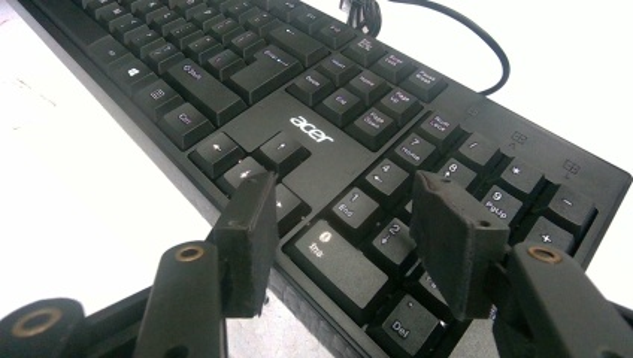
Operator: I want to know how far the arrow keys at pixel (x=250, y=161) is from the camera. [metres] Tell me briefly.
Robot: That's 0.132 metres.
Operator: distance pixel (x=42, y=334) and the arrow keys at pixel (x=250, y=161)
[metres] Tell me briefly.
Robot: It's about 0.090 metres.
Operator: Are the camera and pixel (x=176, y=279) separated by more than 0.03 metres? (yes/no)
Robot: yes
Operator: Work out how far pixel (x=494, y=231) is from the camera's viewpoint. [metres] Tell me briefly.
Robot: The depth is 0.068 metres.
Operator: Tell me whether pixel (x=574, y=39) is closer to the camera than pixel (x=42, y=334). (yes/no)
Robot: no
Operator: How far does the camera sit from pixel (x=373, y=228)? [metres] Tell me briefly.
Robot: The depth is 0.120 metres.
